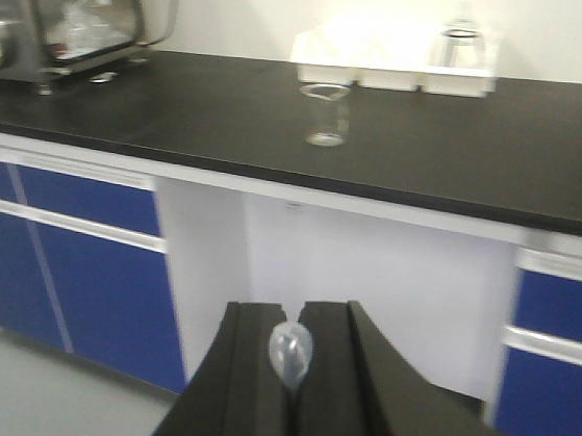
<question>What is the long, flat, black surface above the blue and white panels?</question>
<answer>It is a countertop.</answer>
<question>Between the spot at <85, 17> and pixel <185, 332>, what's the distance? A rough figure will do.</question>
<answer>86 cm</answer>
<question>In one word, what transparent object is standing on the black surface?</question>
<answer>Glass</answer>
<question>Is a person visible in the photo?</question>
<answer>No, none is visible.</answer>
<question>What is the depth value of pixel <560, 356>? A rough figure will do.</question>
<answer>81 cm</answer>
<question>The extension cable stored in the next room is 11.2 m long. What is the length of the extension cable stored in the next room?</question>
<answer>The extension cable is 11.2 m long.</answer>
